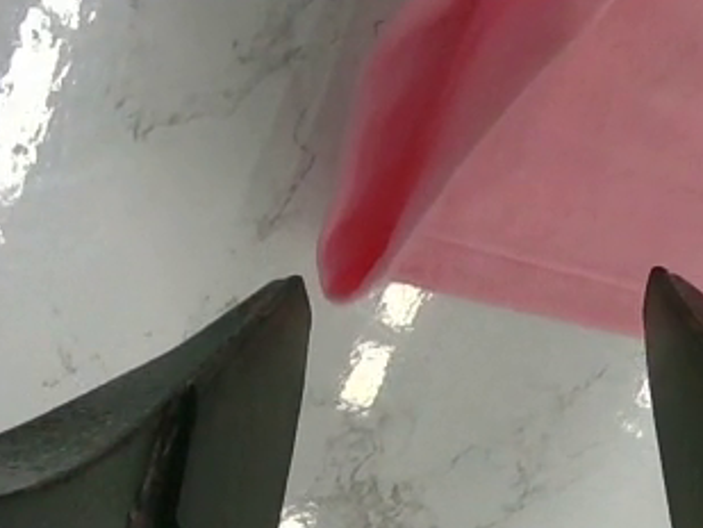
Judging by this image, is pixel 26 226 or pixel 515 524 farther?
pixel 515 524

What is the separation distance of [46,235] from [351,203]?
0.061 meters

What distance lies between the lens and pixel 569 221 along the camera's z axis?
193 millimetres

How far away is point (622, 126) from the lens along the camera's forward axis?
0.184 meters

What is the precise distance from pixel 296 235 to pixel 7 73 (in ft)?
0.202

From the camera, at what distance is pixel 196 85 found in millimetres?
173

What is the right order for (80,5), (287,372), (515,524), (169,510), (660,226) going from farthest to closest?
(515,524)
(660,226)
(80,5)
(287,372)
(169,510)

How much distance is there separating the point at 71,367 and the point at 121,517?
0.124 metres

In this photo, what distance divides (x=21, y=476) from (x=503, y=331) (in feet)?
0.466

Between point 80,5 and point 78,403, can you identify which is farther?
point 80,5

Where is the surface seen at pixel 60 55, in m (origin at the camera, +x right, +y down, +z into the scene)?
(-0.053, -0.038, 0.169)

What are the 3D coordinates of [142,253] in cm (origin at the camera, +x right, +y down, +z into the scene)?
(-4.1, -0.2, 18.7)

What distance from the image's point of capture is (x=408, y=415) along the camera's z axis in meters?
0.211

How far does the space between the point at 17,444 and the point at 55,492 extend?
0.020 m

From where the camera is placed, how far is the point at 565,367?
210mm

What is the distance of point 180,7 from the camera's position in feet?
0.547

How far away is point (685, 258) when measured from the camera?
0.656ft

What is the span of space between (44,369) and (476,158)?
3.91 inches

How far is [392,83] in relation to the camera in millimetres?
168

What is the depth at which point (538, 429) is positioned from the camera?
21.7cm

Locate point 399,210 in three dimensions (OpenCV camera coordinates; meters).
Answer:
(0.009, -0.010, 0.169)

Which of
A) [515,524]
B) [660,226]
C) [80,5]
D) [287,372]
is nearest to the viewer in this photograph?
[287,372]
